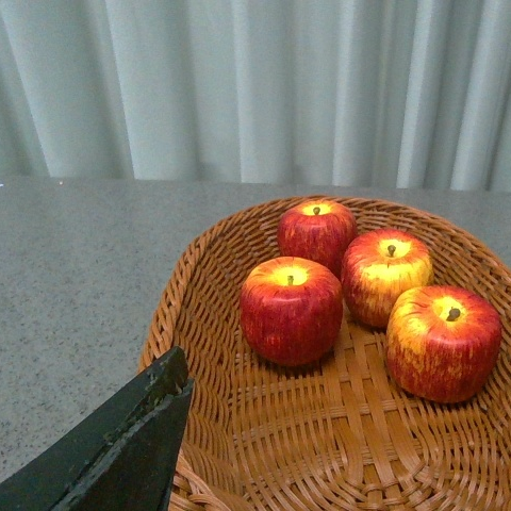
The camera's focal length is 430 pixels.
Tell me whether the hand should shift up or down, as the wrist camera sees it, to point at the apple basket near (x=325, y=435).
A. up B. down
B. down

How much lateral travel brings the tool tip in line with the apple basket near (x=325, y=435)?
5 mm left

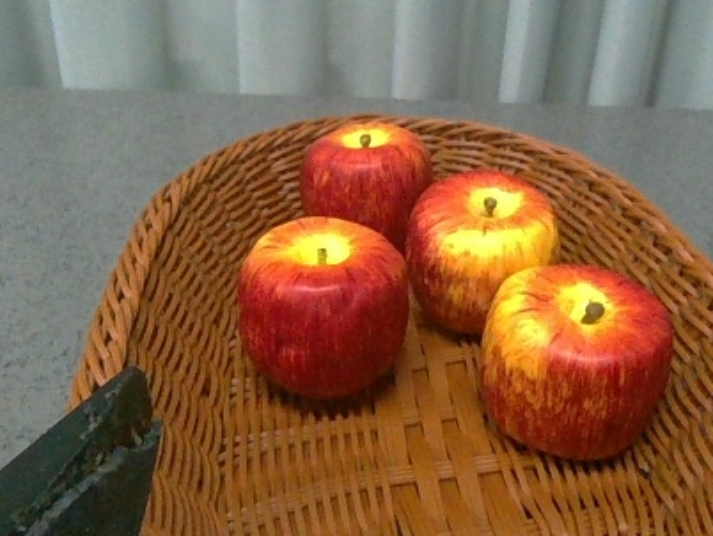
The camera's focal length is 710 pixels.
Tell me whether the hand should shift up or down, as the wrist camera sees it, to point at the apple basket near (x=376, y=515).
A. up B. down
B. down

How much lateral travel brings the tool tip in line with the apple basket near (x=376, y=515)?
6 mm left

